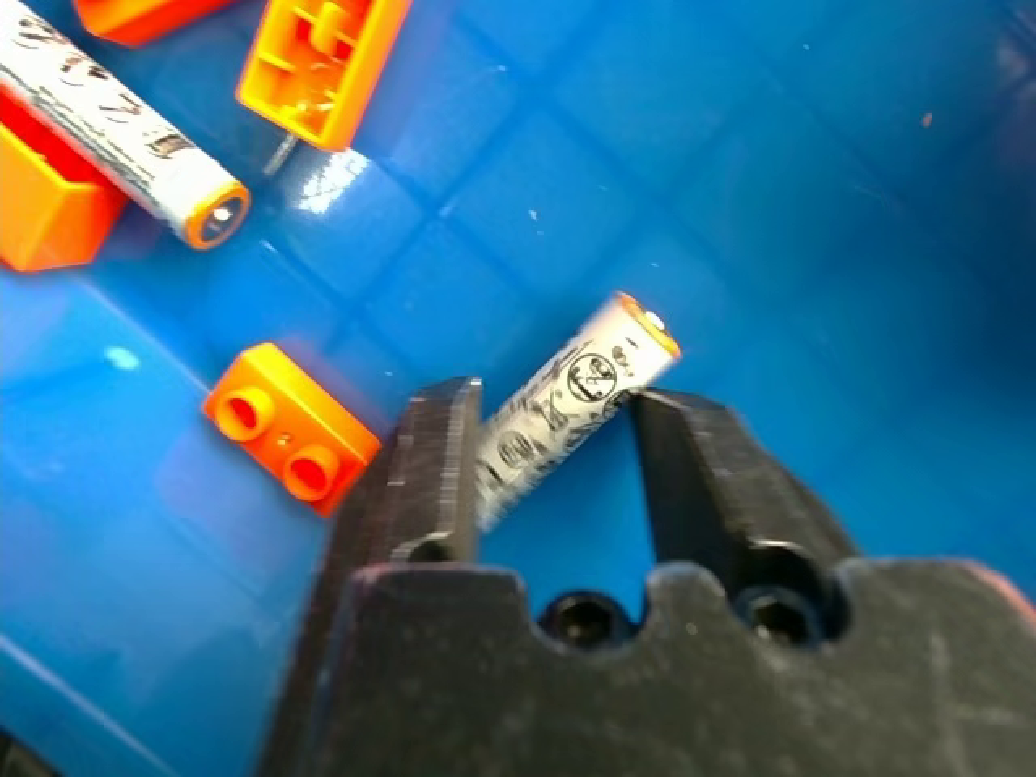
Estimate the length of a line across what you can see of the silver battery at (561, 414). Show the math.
Real size ≈ 1.5 cm
Endpoints: (530, 379), (584, 439)
Size in pixels = sqrt((584 - 530)^2 + (439 - 379)^2) = 81 px
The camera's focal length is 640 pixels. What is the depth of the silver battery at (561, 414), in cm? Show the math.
Depth = focal length * real size / size in pixels = 640 * 1.5 / 81 = 11.9 cm
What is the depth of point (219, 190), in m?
0.108
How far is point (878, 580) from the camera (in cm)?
6.1
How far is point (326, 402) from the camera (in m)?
0.125
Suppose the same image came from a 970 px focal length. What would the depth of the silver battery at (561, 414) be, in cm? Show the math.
Depth = focal length * real size / size in pixels = 970 * 1.5 / 81 = 18.0 cm
